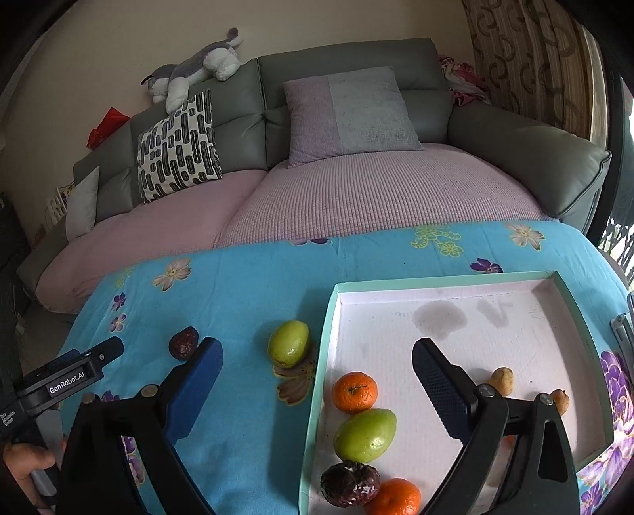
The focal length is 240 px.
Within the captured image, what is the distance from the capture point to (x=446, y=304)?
238 millimetres

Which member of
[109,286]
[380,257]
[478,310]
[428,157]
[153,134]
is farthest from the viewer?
[153,134]

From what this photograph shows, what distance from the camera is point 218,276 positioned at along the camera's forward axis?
0.348 m

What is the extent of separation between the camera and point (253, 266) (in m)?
0.351

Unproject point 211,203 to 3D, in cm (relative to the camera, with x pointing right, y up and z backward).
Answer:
(-29.4, 19.5, -62.2)

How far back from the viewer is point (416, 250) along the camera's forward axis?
0.311 meters

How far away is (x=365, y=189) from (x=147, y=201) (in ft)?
2.732

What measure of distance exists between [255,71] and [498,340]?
1.176 m

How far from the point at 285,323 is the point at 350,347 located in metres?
0.068

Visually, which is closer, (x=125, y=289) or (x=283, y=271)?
(x=283, y=271)

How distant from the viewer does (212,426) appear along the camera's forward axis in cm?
18.5

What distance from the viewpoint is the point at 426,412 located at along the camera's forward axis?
0.162 metres

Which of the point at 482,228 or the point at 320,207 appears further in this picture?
the point at 320,207

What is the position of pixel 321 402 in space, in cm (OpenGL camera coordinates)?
(0.5, -10.5, -17.8)

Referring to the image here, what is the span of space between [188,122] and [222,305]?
80.3 centimetres

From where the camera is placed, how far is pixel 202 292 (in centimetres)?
32.9

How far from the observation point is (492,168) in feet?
1.501
